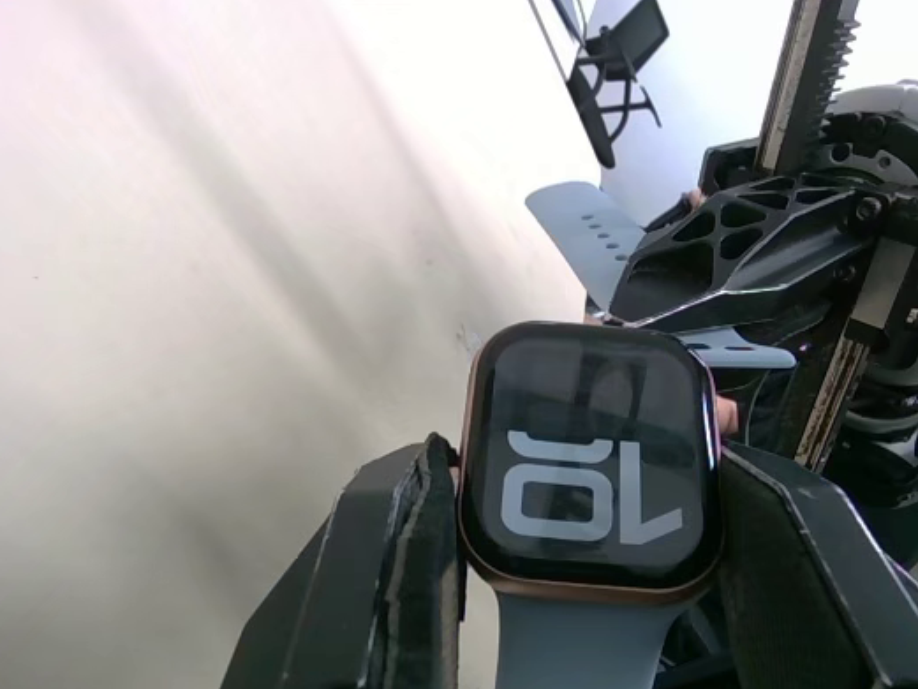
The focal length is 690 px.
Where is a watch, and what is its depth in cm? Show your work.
Position in the image: (587, 497)
Edges: (487, 581), (709, 581)
Size in pixels = 709 - 487 = 222 px
Physical size ≈ 2.7 cm
Distance = focal length * physical size / size in pixels = 690 * 2.7 / 222 = 8.4 cm
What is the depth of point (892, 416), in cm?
28.5
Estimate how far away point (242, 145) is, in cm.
16.2
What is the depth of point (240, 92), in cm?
16.8
